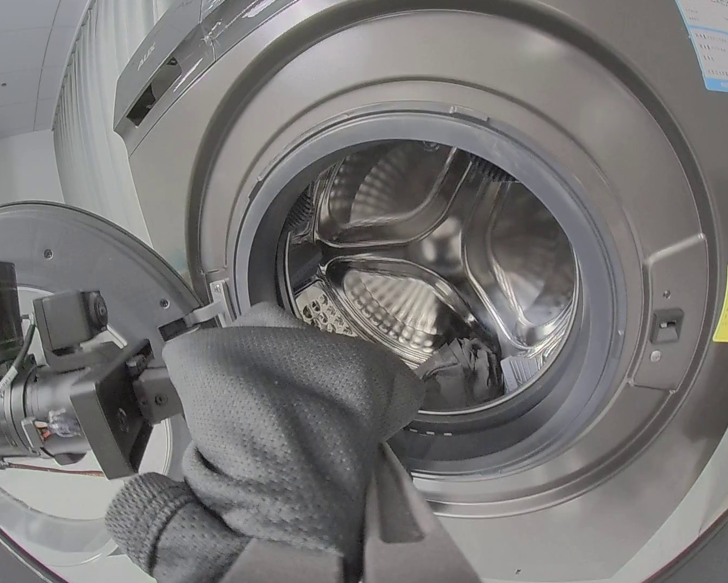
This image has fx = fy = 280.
Question: Give the depth of the spot at (x=361, y=169) relative to the camera.
Answer: 488 millimetres.

Question: Quick one: the spot at (x=293, y=108) or the spot at (x=485, y=486), which is farther out from the camera?
Answer: The spot at (x=485, y=486).

Question: How far apart, point to point, are the spot at (x=502, y=517) and the spot at (x=293, y=108)?
Answer: 422 millimetres.

Question: Which has more distance from the camera: the spot at (x=502, y=517) or the spot at (x=101, y=168)?
Answer: The spot at (x=101, y=168).

Question: Give the depth of the spot at (x=379, y=296) relative to the camera.
Answer: 562 millimetres.

Question: What's the depth to the spot at (x=546, y=427)?
Answer: 182 millimetres.

